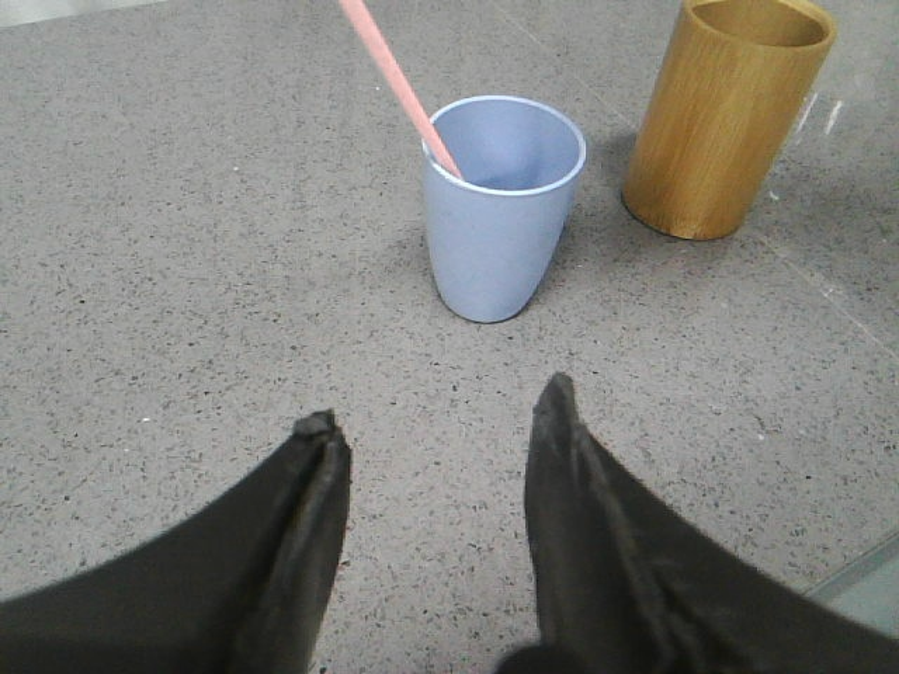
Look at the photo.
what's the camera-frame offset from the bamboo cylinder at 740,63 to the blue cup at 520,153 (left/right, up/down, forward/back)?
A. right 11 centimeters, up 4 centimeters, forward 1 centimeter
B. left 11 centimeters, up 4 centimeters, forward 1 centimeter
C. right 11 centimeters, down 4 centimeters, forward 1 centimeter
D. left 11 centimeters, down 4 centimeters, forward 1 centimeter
D
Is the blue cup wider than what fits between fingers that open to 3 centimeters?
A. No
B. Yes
B
